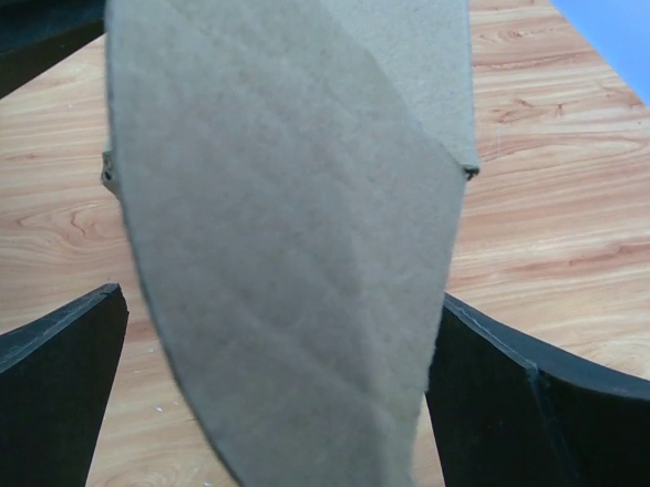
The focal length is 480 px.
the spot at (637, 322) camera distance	0.40 m
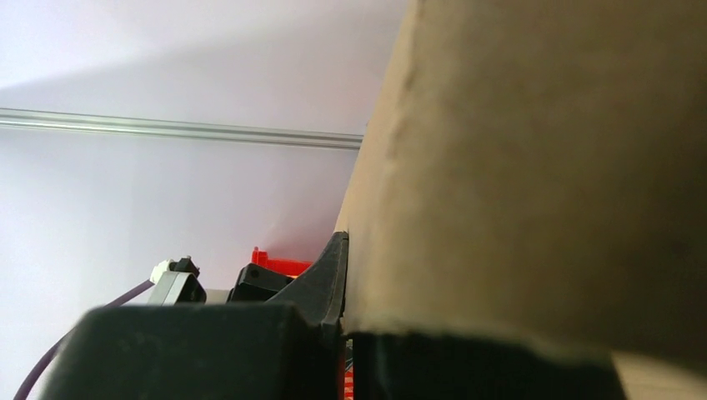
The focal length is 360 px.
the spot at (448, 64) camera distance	0.06 m
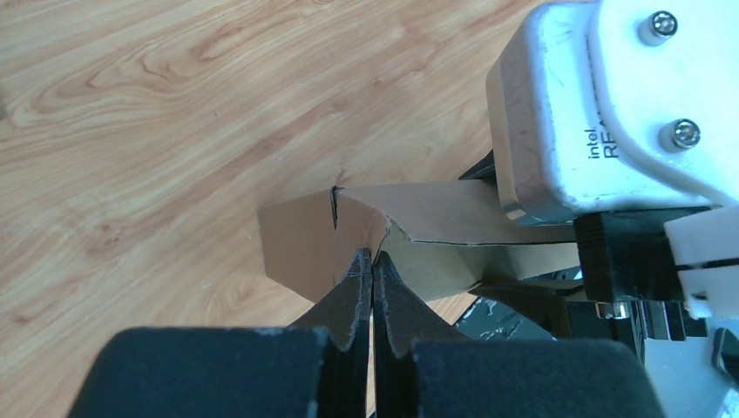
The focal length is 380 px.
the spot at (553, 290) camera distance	0.15 m
